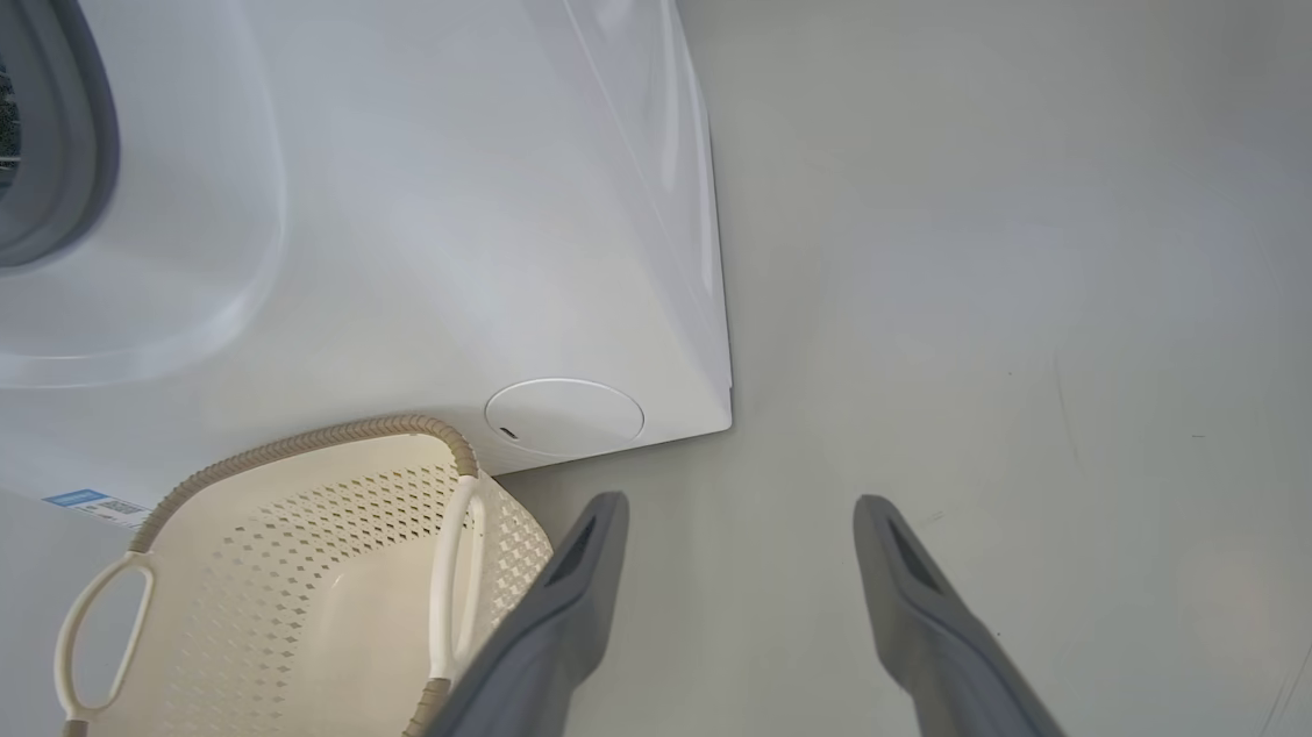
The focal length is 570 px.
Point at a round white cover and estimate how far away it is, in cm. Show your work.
Position in the image: (565, 415)
Edges: (489, 430), (639, 405)
Span in the image = √((639 − 489)² + (430 − 405)²) = 152 px
True span ≈ 10.6 cm
Depth = focal length × true span / span in the image = 570 × 10.6 / 152 = 39.8 cm
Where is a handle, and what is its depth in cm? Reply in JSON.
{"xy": [95, 627], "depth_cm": 34.6}
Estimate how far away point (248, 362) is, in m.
0.307
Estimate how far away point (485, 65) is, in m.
0.188
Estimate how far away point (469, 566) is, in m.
0.353
